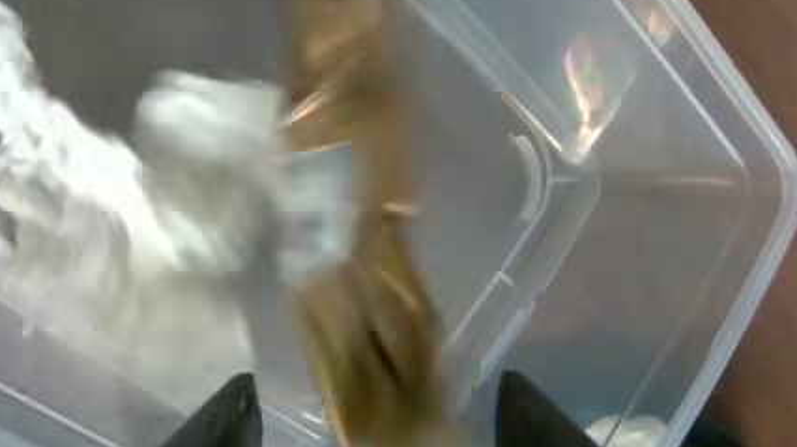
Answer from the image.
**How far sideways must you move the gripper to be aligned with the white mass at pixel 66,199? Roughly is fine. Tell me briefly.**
107mm to the left, more or less.

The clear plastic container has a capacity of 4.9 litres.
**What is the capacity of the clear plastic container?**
The capacity of the clear plastic container is 4.9 litres.

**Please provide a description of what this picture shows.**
A blurred, shiny golden-brown item appears near two dark gripper fingertips, above a clear plastic container with crumpled whitish material to the left and a brown surface to the right.

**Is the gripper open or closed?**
The gripper is at least partly open, as its two fingertips are apart.

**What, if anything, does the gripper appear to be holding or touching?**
A blurred, shiny golden-brown item

